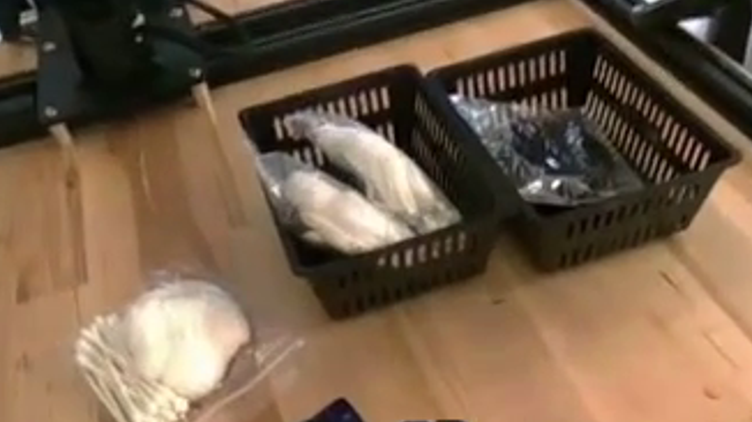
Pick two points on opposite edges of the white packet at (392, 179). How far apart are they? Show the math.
Real span ≈ 9.4 cm
Edges: (314, 111), (446, 227)
Span in the image = √((446 - 314)² + (227 - 111)²) = 176 px
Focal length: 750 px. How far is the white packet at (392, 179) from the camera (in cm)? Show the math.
Depth = focal length × real span / span in the image = 750 × 9.4 / 176 = 40.1 cm
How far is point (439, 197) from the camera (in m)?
0.38
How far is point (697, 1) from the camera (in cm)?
51.1
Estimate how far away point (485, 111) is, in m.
0.43
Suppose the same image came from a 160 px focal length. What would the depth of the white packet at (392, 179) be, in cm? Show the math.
Depth = focal length × real span / span in the image = 160 × 9.4 / 176 = 8.5 cm
